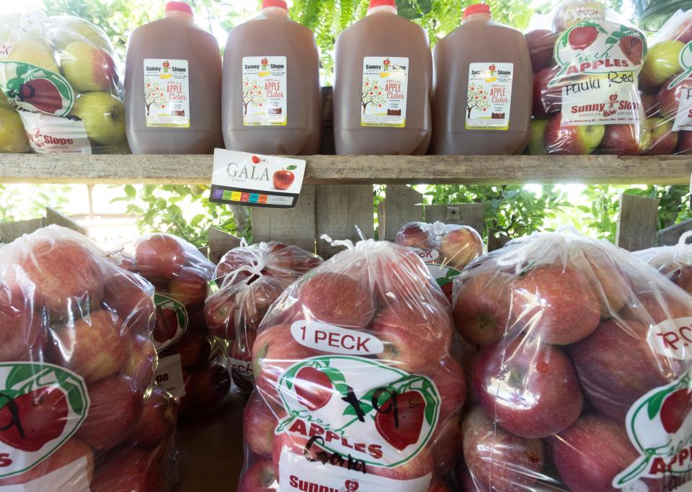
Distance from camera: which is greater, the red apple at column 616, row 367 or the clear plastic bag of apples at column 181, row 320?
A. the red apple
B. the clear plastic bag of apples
B
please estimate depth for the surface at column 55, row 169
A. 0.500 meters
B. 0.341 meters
A
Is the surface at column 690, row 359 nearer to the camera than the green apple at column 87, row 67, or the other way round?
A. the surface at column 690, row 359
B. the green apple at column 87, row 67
A
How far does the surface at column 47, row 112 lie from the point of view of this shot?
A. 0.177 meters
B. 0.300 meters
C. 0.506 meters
C
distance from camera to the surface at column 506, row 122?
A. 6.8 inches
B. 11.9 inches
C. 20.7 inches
C
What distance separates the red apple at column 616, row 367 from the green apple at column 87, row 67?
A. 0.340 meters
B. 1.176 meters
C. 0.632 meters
C
